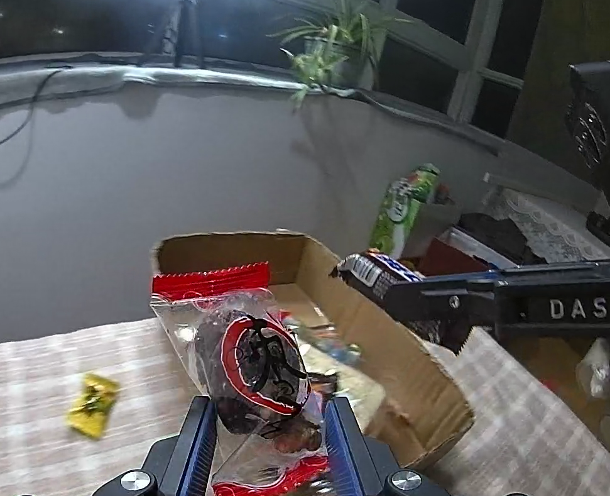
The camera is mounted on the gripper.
From where the picture was taken, the surface at (x=489, y=464) is about 10.1 inches away.
Between the surface at (x=389, y=362) and the surface at (x=51, y=451), the lens is nearest to the surface at (x=51, y=451).
The surface at (x=28, y=300) is at a depth of 23.2 inches.
From the lens, the surface at (x=513, y=224) is about 44.1 inches away.
